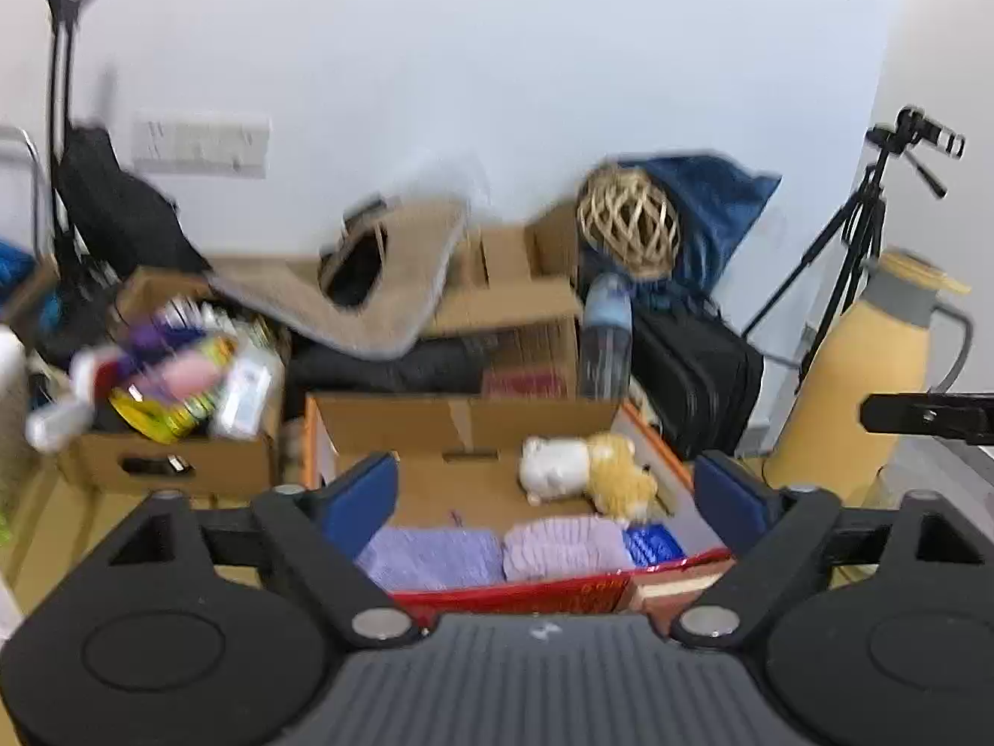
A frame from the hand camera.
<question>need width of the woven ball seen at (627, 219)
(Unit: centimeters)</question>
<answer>approx. 21.0 cm</answer>
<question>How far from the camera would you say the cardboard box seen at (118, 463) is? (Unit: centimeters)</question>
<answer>approx. 36.8 cm</answer>
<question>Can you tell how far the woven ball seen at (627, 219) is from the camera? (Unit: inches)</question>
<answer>approx. 38.3 in</answer>
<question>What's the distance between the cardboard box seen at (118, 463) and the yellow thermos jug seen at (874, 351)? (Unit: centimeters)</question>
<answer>approx. 73.9 cm</answer>
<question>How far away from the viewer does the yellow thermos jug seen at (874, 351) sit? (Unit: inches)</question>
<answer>approx. 20.6 in</answer>
